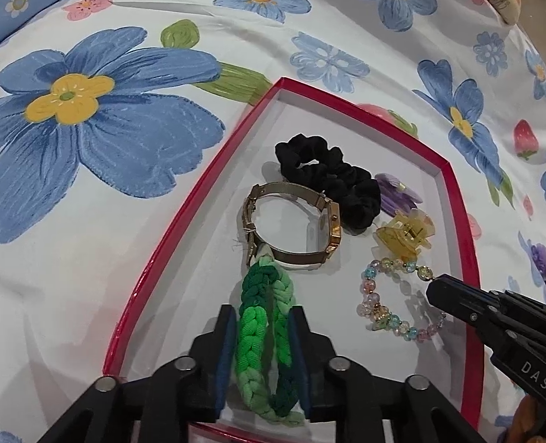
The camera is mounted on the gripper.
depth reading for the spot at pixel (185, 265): 5.2in
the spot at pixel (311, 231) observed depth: 6.8in
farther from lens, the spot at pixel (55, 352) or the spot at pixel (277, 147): The spot at pixel (277, 147)
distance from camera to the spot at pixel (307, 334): 3.6in
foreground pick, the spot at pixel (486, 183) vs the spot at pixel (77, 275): The spot at pixel (77, 275)
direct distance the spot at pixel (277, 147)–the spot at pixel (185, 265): 4.1in
